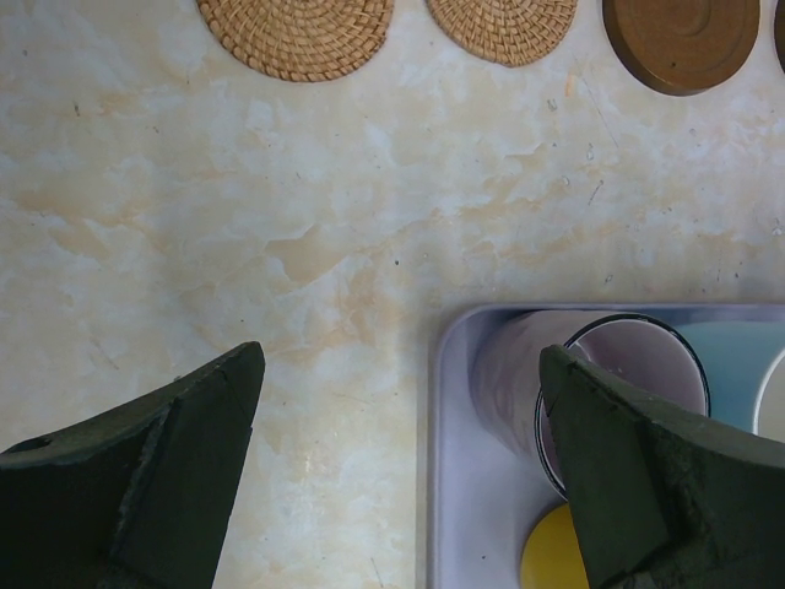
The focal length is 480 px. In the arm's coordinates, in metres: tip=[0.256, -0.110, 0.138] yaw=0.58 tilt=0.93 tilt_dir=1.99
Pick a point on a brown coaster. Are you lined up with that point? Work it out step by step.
Brown coaster: at (682, 46)
Where the gripper would land if it went straight down: (357, 339)
Error right in the picture: about 0.207 m
Error up in the picture: about 0.186 m
Picture right, in the arm's axes = (cos(yaw), sin(yaw)) = (cos(0.58), sin(0.58)) = (0.836, 0.548)
Picture up, in the arm's axes = (-sin(yaw), cos(yaw)) = (-0.548, 0.836)
Move = error right * picture right + error up * picture up = 0.207 * (0.836, 0.548) + 0.186 * (-0.548, 0.836) = (0.071, 0.269) m
New position = tip + move = (0.256, -0.110) + (0.071, 0.269) = (0.327, 0.159) m
Length of the move = sqrt(0.071^2 + 0.269^2) = 0.278 m
Lined up (within 0.02 m)? 0.278 >= 0.02, so no
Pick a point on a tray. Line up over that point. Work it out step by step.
Tray: at (488, 497)
Where the gripper would land if it went straight down: (357, 339)
Error right in the picture: about 0.079 m
Error up in the picture: about -0.096 m
Picture right, in the arm's axes = (cos(yaw), sin(yaw)) = (cos(0.58), sin(0.58)) = (0.836, 0.548)
Picture up, in the arm's axes = (-sin(yaw), cos(yaw)) = (-0.548, 0.836)
Move = error right * picture right + error up * picture up = 0.079 * (0.836, 0.548) + (-0.096) * (-0.548, 0.836) = (0.119, -0.037) m
New position = tip + move = (0.256, -0.110) + (0.119, -0.037) = (0.375, -0.147) m
Length of the move = sqrt(0.119^2 + (-0.037)^2) = 0.125 m
Lined up to begin with (within 0.02 m)? 0.125 >= 0.02, so no
